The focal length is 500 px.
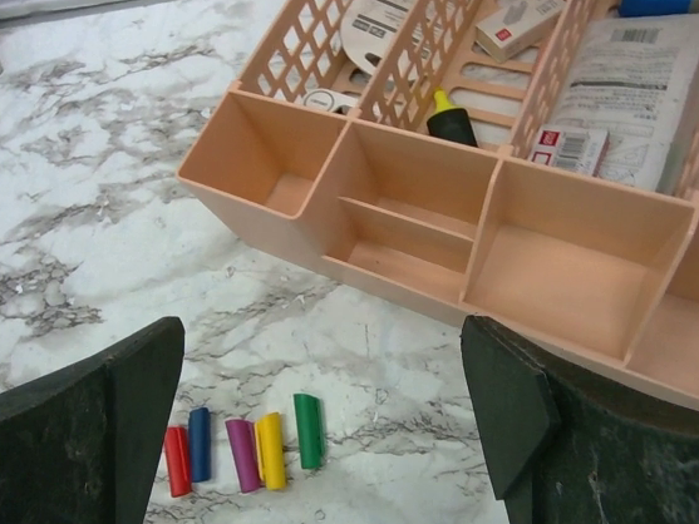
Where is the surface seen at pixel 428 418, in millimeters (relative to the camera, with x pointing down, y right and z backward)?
(87, 44, -274)

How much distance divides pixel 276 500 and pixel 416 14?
11.35 inches

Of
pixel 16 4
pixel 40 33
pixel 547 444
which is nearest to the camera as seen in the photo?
pixel 547 444

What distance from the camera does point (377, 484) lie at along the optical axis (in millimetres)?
267

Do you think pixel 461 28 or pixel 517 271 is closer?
pixel 517 271

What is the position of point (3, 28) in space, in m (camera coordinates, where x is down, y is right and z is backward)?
(-0.262, -0.388, -0.544)

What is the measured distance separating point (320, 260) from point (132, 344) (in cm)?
18.0

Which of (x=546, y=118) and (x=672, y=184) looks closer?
(x=672, y=184)

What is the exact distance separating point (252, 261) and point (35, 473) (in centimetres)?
27.0

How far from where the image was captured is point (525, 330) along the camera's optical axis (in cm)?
24.0

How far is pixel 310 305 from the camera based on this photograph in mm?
318

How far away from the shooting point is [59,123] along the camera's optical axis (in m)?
0.453

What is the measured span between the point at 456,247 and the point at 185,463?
20.1 centimetres

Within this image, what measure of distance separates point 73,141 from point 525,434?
1.525 feet

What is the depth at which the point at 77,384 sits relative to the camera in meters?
0.091

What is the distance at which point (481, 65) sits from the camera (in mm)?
355

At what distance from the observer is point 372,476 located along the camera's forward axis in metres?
0.269

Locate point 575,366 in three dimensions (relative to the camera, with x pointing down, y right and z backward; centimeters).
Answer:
(2.2, 4.7, -10.3)

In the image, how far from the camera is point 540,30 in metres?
0.340

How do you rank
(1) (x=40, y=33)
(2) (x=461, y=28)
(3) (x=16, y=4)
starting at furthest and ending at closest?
1. (3) (x=16, y=4)
2. (1) (x=40, y=33)
3. (2) (x=461, y=28)

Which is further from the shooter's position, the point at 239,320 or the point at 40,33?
the point at 40,33

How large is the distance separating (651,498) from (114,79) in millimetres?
514

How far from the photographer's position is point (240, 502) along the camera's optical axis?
281 millimetres
